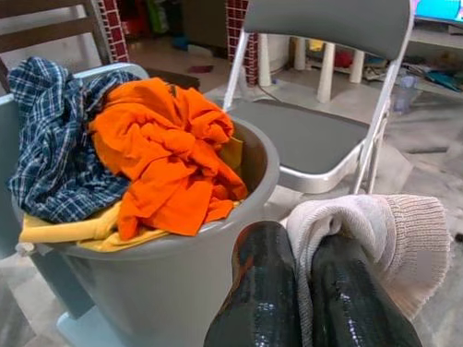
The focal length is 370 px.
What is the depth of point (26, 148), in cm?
42.3
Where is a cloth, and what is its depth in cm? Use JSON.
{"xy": [61, 184], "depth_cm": 40.1}
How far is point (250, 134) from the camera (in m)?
0.548
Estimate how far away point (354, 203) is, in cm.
9.3
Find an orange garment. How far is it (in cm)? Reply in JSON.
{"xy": [160, 134], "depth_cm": 40.9}
